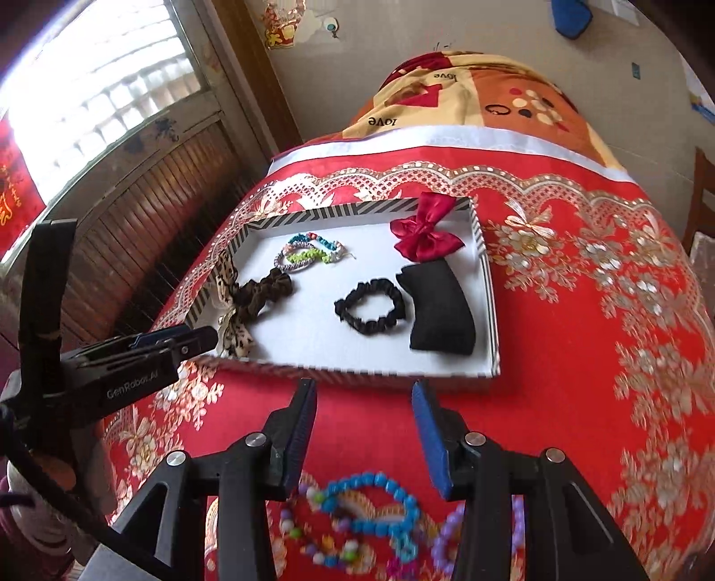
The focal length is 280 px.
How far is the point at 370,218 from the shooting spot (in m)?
0.345

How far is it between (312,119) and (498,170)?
0.646 meters

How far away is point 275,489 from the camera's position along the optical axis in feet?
0.203

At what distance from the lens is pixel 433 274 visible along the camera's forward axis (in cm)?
23.7

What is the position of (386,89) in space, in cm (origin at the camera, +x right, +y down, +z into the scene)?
(6.2, -53.1, 48.0)

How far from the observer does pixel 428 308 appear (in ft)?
0.696

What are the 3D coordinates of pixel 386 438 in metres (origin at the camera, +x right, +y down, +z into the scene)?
(0.020, 0.093, 0.196)

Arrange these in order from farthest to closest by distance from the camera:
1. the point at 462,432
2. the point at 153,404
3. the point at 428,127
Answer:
the point at 428,127 > the point at 153,404 > the point at 462,432

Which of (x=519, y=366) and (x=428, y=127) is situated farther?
(x=428, y=127)

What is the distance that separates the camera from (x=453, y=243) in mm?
246

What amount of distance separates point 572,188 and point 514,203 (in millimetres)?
106

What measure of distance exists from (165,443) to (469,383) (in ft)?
1.057

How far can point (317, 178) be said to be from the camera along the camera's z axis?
43.0cm

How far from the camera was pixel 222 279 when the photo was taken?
29.5 cm

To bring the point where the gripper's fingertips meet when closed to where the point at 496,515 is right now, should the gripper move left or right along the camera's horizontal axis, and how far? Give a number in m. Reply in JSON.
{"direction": "right", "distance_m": 0.030}

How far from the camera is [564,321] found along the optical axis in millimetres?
209

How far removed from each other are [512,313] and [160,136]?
70.2 centimetres

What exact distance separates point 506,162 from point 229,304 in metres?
0.427

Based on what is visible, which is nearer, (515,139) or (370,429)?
(370,429)

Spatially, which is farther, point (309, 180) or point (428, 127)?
point (309, 180)

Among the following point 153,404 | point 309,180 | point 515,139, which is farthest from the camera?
point 309,180

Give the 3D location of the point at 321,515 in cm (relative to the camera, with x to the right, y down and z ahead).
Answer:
(-2.9, 15.1, 17.0)

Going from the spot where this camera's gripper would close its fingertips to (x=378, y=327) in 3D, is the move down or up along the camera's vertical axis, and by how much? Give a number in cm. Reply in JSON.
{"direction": "up", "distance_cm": 2.7}

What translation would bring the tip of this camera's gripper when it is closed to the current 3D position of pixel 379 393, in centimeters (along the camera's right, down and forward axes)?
(1.4, 2.5, 9.0)

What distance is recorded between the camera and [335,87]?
22.69 inches

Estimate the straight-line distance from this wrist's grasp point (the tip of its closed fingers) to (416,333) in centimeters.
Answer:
9.0

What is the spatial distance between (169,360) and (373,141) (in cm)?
45.8
